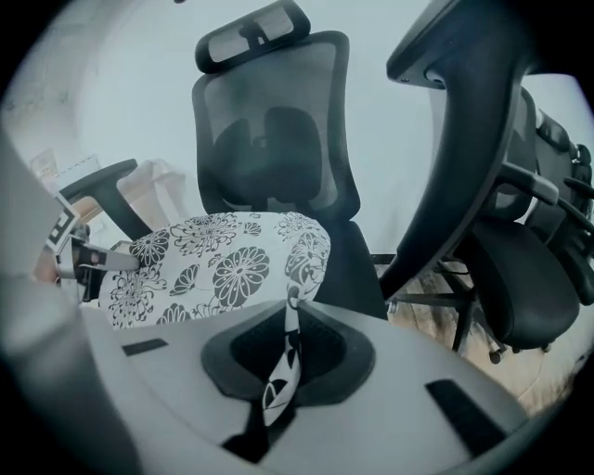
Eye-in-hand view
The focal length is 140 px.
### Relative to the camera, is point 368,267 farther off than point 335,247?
no

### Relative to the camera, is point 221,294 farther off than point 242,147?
no

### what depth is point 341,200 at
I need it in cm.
Along the camera's viewing axis, point 341,200 is 33.4 cm out.

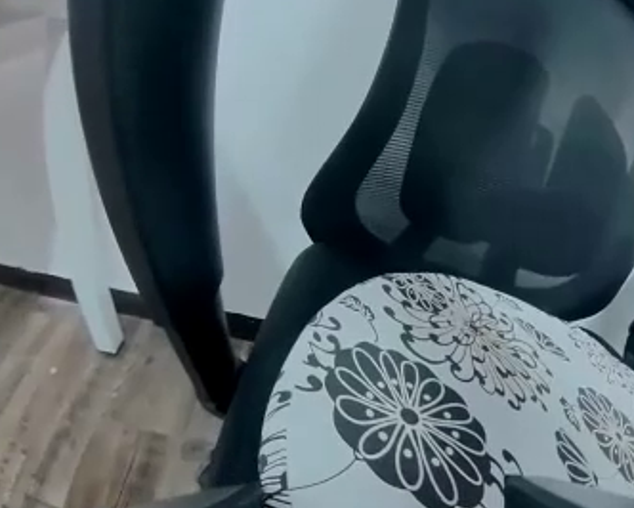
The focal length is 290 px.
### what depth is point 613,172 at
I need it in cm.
Along the camera's viewing axis, point 613,172 is 27.4 cm out.

